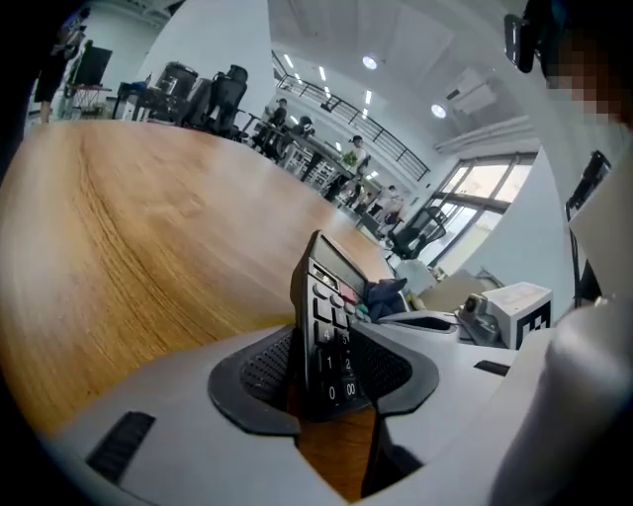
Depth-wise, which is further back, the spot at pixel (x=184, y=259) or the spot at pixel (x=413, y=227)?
The spot at pixel (x=413, y=227)
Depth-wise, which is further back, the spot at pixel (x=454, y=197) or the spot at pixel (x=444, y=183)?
The spot at pixel (x=444, y=183)
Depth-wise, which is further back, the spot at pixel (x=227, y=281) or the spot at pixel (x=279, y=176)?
The spot at pixel (x=279, y=176)
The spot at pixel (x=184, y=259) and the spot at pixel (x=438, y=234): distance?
2.44 m
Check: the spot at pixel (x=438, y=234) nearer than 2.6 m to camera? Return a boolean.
True
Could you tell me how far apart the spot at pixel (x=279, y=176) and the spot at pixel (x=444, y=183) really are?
6.24 m
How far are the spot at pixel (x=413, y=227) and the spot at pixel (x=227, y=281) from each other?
2.23 m
